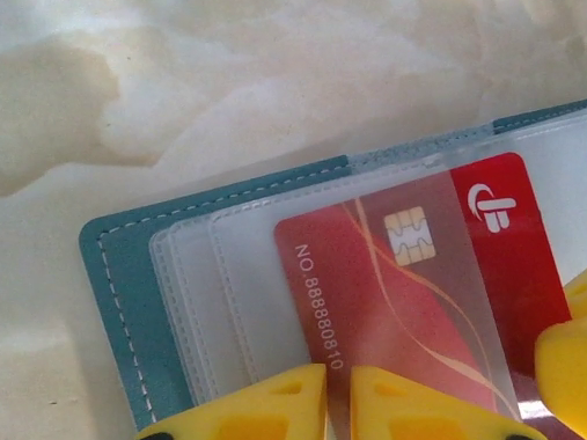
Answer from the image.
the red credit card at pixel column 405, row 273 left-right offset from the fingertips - 1.4 cm right
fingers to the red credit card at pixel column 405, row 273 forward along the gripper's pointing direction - 1.1 cm
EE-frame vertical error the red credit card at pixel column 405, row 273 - 2.1 cm up
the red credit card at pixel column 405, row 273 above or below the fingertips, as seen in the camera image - above
